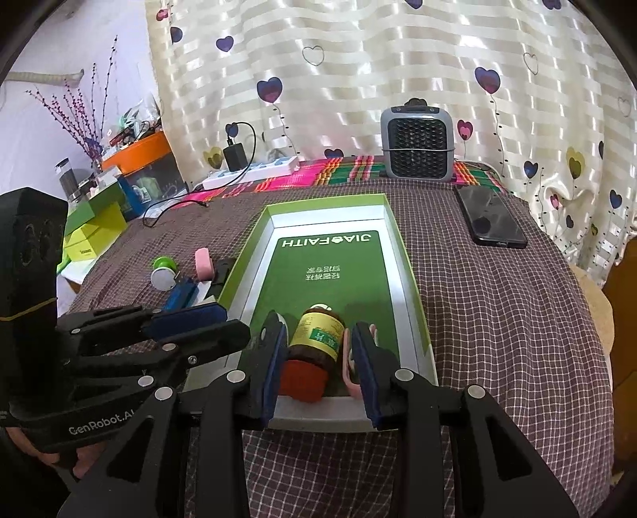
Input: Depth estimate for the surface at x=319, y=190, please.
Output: Approx. 0.409 m.
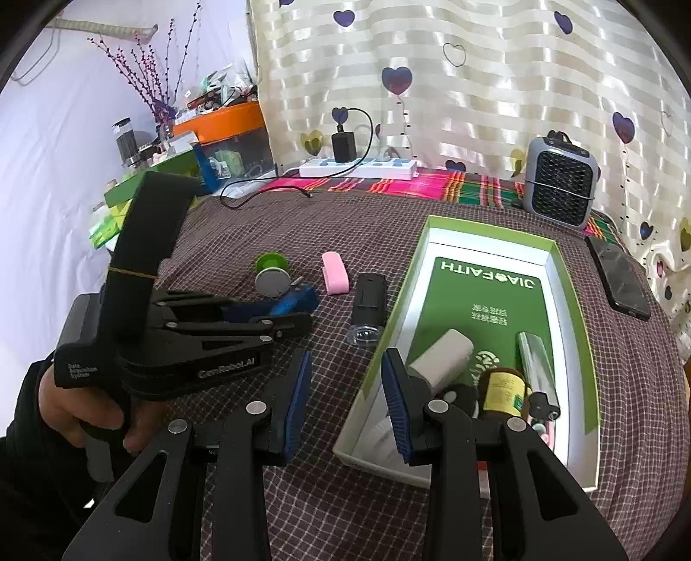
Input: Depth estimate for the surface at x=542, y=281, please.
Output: Approx. 0.217 m.
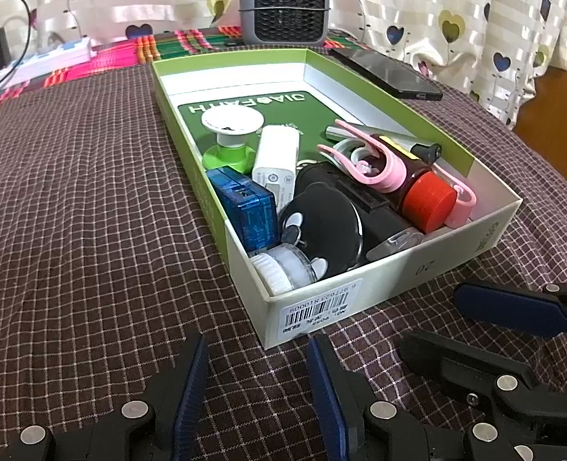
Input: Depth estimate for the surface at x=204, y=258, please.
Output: Approx. 0.155 m.
